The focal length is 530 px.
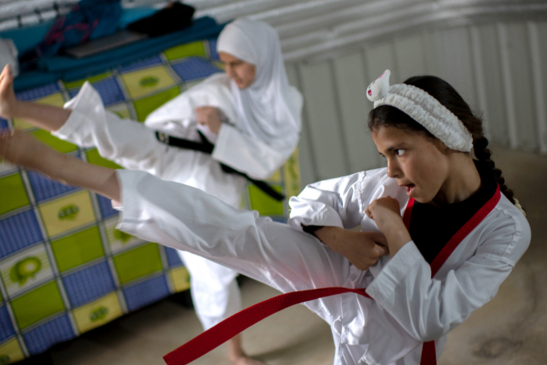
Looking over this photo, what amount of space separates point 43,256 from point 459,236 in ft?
6.23

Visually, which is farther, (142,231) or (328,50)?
(328,50)

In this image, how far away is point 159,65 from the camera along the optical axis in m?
2.80

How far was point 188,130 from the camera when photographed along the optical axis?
93.0 inches

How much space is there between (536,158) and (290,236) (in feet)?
11.5

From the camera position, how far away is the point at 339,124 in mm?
4352

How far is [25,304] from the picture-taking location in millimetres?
2419

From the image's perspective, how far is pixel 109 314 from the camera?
268 centimetres

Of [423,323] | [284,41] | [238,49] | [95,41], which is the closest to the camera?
[423,323]

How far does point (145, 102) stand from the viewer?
8.82ft

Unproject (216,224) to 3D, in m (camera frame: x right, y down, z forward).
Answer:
(-0.14, 0.10, 1.30)

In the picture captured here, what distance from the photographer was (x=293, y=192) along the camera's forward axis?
3.16m

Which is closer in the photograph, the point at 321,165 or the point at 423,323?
the point at 423,323

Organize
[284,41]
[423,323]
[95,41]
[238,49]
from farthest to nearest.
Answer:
[284,41], [95,41], [238,49], [423,323]

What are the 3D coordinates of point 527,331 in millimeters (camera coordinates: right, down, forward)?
(1154, 679, 2498)

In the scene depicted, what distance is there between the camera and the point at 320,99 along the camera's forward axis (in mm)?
4225

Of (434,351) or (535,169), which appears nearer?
(434,351)

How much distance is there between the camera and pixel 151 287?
2796mm

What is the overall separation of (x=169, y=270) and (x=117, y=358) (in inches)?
20.2

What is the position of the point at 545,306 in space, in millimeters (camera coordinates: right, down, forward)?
(1307, 595, 2647)

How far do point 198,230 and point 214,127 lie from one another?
41.9 inches

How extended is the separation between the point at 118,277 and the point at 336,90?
2399 millimetres

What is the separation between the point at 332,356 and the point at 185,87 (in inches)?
60.4
